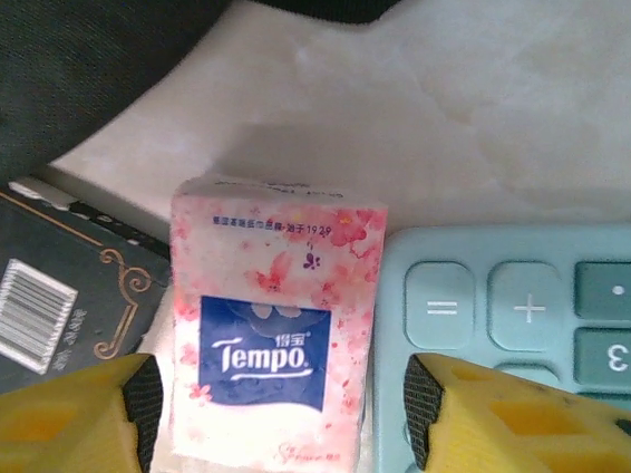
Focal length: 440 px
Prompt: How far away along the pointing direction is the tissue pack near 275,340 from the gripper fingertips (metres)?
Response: Close to 0.015 m.

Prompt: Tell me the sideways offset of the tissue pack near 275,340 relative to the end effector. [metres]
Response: Looks like 0.002 m to the left.

